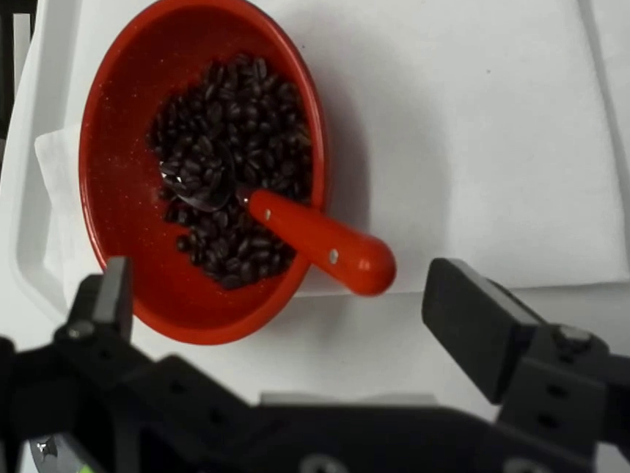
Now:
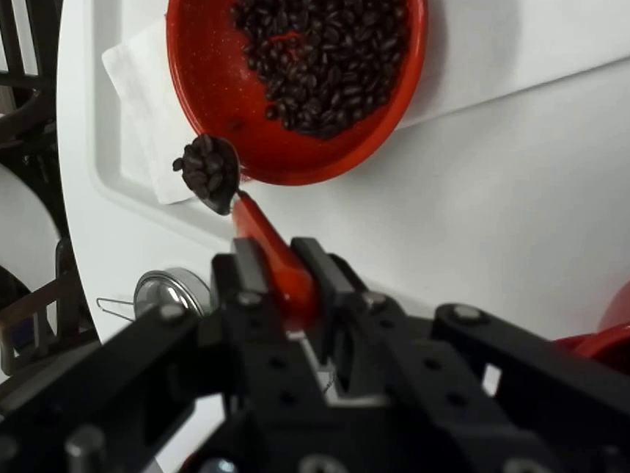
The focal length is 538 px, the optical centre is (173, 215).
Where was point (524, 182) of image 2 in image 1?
[436, 399]
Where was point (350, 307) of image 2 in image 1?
on the gripper
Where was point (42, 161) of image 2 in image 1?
hidden
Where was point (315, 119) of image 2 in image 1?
[220, 263]
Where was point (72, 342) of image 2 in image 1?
hidden
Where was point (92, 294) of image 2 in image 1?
hidden
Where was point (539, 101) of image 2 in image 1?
hidden
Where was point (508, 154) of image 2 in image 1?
[421, 360]
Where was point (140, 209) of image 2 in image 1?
[48, 310]
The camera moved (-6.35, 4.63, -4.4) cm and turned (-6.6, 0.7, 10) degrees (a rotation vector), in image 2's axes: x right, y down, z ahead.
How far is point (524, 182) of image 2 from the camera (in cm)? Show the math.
Match in image 1: (436, 399)
Lens distortion: small
Corrected for the turn = (436, 399) rotated by (6.6, -0.7, -10) degrees = (443, 286)
Parallax in y = 286 − 182 = 104 px
Pixels from centre = 286 − 215 = 71 px
Depth = (focal length × move down − pixels from centre × move ahead) / parallax = (538 × 4.63 − 71 × (-4.4)) / 104 = (2490.94 − (-312.4)) / 104 = 2803.34 / 104 = 27.0 cm
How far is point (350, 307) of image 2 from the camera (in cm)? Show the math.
Match in image 1: it moves with the camera, so can't triangulate
Estimated depth ≈ 12.9 cm
